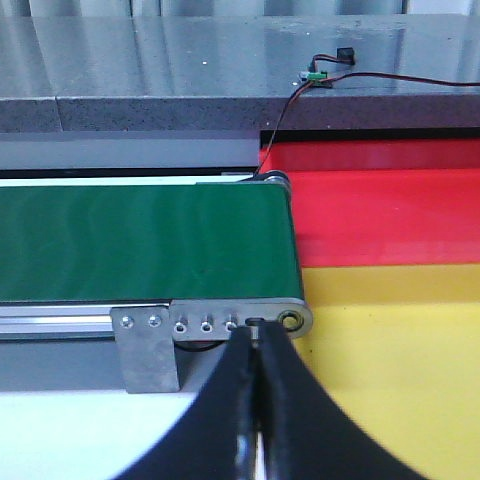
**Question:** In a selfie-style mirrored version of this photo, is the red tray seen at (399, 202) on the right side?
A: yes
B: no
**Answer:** B: no

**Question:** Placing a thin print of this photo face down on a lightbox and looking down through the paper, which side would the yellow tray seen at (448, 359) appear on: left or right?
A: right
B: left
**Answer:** B: left

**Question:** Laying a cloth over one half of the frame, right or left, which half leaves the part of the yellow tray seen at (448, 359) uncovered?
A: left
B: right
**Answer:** A: left

